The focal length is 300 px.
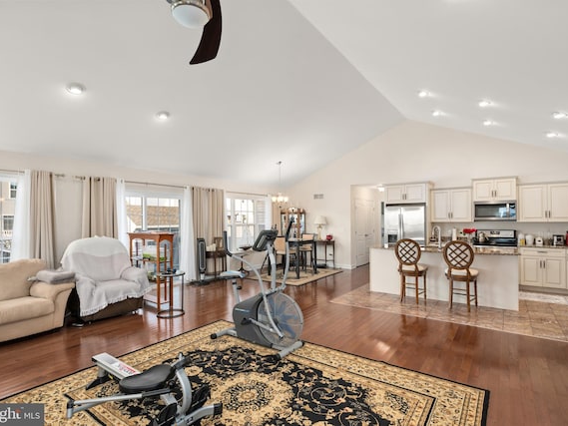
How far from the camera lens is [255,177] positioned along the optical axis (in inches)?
314

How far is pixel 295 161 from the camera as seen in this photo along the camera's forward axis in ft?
25.3

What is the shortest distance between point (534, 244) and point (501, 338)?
347cm

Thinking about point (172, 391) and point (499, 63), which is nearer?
point (172, 391)

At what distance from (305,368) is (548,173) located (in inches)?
242

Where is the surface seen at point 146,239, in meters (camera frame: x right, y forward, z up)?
(-2.51, 5.66, -0.49)

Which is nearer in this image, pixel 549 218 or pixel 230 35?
pixel 230 35

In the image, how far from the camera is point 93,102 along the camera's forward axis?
4.01m

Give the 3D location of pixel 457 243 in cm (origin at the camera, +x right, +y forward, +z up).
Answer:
(254, 437, -45)

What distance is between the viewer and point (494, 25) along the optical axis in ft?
7.21

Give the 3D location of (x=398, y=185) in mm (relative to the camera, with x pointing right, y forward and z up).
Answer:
(2771, 7246, 673)

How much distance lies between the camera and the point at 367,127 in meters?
7.05

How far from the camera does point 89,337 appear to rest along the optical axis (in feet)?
12.4

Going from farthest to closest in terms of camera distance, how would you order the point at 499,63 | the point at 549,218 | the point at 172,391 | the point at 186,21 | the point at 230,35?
1. the point at 549,218
2. the point at 230,35
3. the point at 499,63
4. the point at 172,391
5. the point at 186,21

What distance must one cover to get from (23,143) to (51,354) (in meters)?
2.98

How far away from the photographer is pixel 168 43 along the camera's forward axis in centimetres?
343

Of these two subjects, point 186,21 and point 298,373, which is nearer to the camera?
point 186,21

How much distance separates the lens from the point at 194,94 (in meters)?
4.38

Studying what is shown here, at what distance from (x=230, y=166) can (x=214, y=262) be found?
2266mm

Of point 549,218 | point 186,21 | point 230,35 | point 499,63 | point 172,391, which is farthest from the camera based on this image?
point 549,218

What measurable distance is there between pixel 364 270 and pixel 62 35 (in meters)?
7.41

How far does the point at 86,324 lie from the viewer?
14.0 feet

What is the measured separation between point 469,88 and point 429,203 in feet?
11.9
